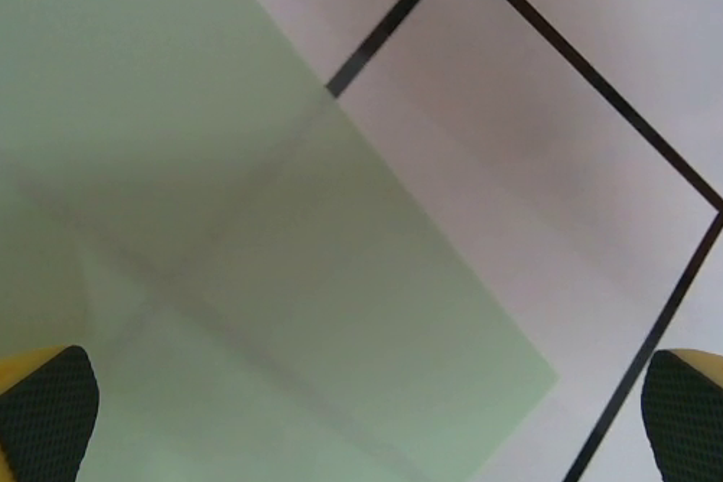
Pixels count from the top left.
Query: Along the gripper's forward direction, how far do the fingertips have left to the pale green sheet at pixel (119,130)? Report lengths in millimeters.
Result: 31 millimeters from the fingertips.
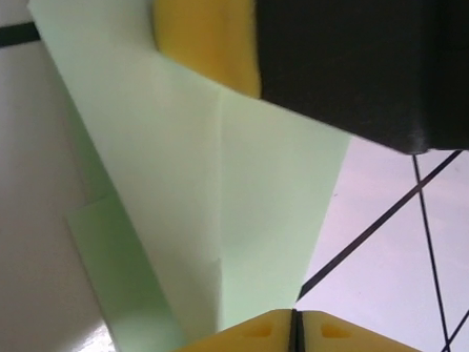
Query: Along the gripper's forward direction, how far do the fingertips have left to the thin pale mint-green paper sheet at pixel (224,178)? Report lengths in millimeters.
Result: 41 millimeters from the fingertips.
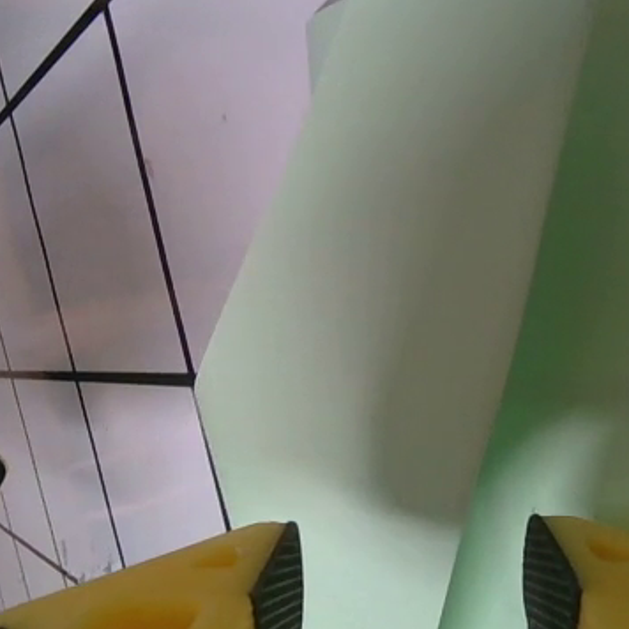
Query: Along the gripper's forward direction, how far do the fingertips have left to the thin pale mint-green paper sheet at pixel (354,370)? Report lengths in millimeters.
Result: 40 millimeters from the fingertips.
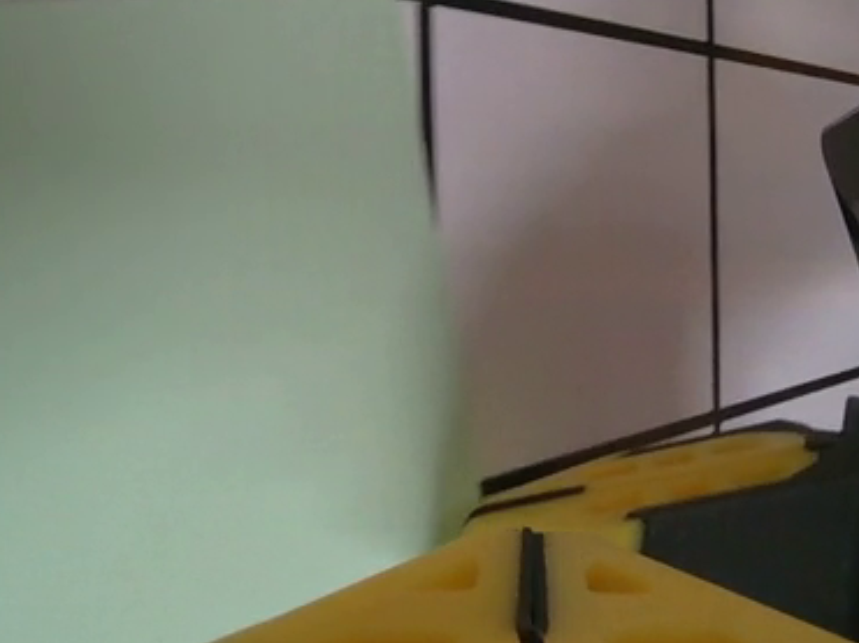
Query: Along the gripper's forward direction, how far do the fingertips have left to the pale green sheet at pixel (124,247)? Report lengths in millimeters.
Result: 54 millimeters from the fingertips.
